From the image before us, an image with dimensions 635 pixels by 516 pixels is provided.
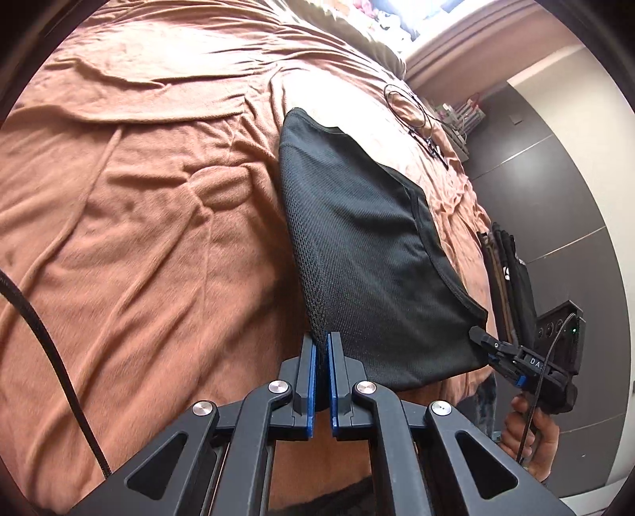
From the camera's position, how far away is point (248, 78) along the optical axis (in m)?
0.261

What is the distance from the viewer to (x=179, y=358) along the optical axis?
120mm

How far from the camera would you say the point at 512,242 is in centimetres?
51.1

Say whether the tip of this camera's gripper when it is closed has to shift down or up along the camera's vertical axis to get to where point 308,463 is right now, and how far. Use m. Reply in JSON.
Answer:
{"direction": "down", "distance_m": 0.101}

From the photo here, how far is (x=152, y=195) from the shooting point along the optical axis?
0.458 feet

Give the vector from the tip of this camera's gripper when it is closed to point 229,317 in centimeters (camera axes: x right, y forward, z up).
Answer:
(-5.8, 1.8, 0.7)

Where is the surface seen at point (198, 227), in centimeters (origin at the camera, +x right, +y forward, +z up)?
(-8.7, 15.8, 3.4)

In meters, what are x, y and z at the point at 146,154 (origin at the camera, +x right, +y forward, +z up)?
(-0.140, 0.144, 0.098)

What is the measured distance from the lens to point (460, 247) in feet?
1.415

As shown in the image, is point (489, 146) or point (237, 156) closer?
point (237, 156)

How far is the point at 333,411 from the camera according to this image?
7.0cm

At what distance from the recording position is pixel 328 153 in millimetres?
235

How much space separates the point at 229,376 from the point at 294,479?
0.090 meters

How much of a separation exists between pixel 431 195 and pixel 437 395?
37.0 cm

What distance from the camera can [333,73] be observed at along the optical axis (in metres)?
0.434

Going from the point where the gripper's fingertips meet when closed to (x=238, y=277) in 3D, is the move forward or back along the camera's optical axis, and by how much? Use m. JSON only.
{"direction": "forward", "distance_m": 0.035}

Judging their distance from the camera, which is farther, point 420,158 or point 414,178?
point 420,158

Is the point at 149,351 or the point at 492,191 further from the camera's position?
the point at 492,191

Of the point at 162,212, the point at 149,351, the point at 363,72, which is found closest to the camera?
the point at 149,351

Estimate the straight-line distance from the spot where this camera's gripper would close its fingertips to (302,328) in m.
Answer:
0.051

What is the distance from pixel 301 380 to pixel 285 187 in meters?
0.132

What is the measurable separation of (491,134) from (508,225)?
2.336ft

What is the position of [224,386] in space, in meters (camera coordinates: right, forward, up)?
(-0.058, 0.130, -0.068)

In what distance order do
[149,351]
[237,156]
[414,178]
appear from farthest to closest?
1. [414,178]
2. [237,156]
3. [149,351]

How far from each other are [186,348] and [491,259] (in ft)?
2.172

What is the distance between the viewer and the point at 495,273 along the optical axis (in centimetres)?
50.3

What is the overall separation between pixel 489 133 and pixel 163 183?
2.010 m
